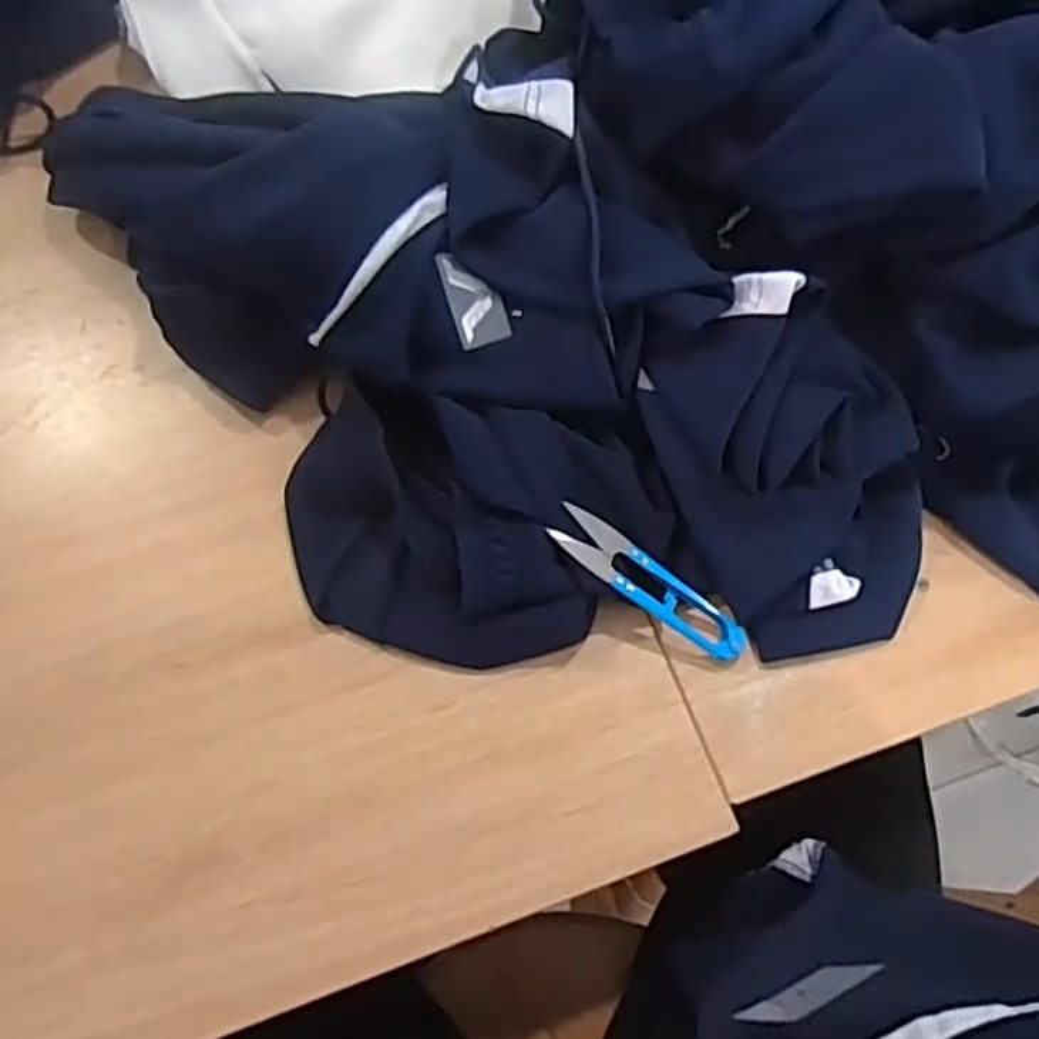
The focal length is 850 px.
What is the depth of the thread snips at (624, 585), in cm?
45.3
